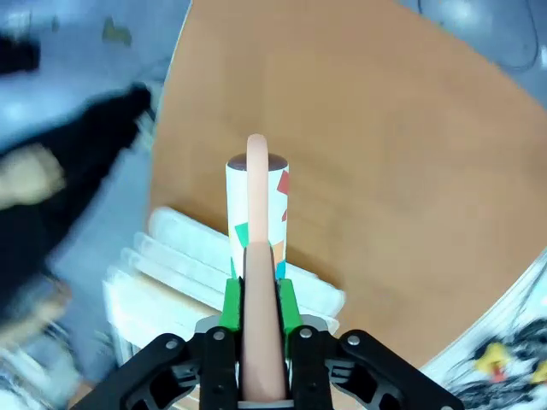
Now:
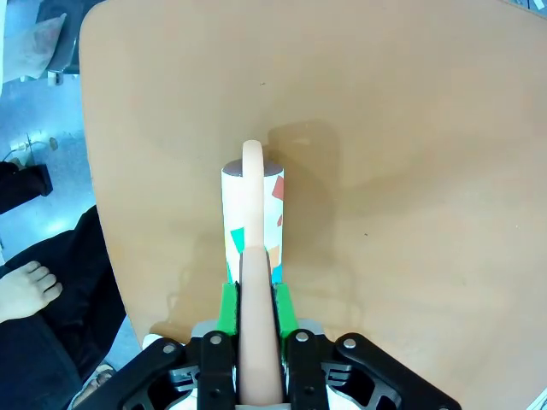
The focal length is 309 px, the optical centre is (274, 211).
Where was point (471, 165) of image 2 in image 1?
[447, 141]
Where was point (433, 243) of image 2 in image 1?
[411, 182]
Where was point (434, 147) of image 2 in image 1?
[428, 124]
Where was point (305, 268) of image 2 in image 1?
[322, 179]
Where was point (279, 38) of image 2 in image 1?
[360, 28]
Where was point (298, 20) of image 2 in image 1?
[376, 23]
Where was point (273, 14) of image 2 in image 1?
[361, 13]
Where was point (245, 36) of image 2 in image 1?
[339, 18]
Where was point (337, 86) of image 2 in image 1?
[384, 70]
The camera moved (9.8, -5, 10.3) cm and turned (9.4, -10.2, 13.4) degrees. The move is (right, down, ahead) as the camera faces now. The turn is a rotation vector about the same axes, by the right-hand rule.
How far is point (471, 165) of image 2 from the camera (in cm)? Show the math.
Same point in image 1: (447, 141)
Lens distortion: too large to triangulate
Estimated depth ≈ 18.8 cm
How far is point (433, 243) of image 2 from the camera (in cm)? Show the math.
Same point in image 1: (411, 182)
Lens distortion: too large to triangulate
Estimated depth ≈ 22.2 cm
